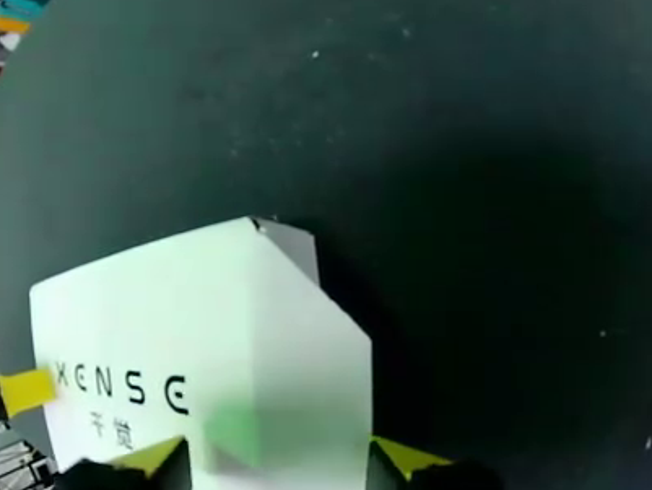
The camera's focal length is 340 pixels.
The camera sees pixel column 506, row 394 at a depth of 4.4 inches.
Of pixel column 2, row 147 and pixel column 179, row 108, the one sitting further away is pixel column 2, row 147.
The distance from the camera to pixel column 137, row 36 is 7.6 inches.
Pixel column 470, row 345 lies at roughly 4.6 inches from the camera.
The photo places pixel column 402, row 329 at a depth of 5.0 inches.
